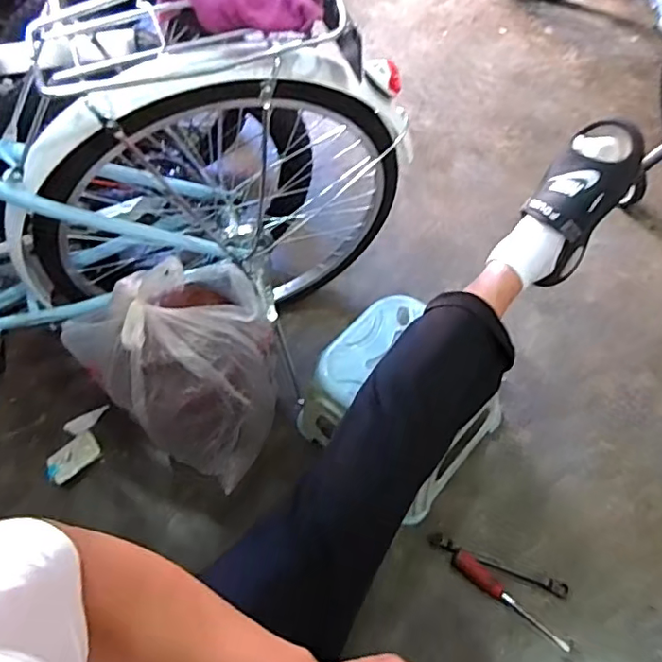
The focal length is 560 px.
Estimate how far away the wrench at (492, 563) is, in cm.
87.6
